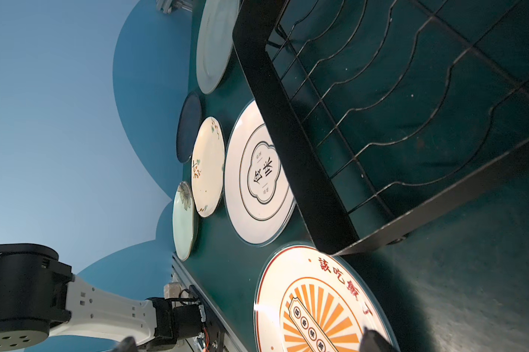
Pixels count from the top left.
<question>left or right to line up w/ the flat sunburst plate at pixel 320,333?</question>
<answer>right</answer>
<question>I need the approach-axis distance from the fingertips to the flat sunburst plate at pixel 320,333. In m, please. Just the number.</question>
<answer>0.117</answer>
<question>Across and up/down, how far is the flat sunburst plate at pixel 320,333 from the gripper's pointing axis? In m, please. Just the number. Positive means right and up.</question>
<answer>[0.084, -0.145]</answer>
